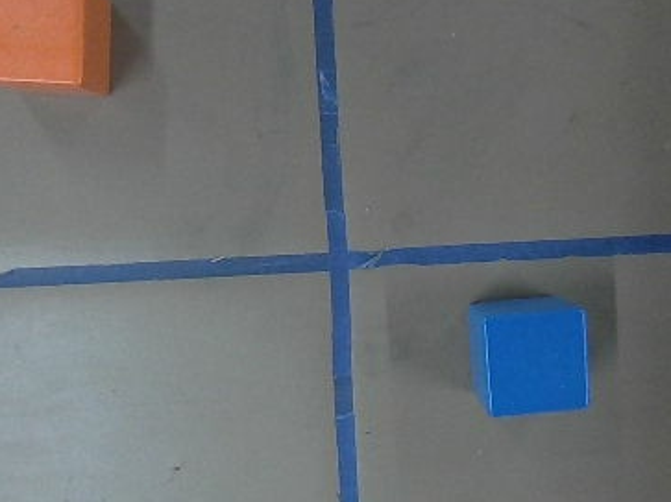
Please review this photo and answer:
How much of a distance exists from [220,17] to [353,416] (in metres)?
0.218

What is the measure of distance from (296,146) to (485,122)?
0.097 metres

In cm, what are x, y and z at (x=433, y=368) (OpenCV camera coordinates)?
(5.2, 6.2, 45.5)

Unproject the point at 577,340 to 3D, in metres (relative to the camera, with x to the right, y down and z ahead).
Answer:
(0.113, 0.042, 0.401)

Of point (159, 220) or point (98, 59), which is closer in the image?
point (98, 59)

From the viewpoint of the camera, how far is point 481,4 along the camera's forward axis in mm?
441

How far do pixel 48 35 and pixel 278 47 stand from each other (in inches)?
4.39

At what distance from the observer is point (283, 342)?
45.5 cm

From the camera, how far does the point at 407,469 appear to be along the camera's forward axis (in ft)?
1.505

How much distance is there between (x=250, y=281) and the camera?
45.2 cm

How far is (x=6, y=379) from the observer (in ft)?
1.501

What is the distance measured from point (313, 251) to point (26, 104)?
6.52 inches

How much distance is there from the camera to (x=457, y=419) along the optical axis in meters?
0.456

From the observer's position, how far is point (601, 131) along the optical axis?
1.461ft

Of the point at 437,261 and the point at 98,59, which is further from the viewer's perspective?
the point at 437,261

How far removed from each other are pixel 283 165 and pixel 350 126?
39mm

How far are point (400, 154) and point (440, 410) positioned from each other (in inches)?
5.41

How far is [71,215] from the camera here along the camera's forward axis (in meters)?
0.451

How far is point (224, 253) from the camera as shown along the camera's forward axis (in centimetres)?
45.1

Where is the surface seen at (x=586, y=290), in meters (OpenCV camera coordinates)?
(0.131, 0.021, 0.451)

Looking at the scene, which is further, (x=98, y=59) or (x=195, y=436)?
(x=195, y=436)
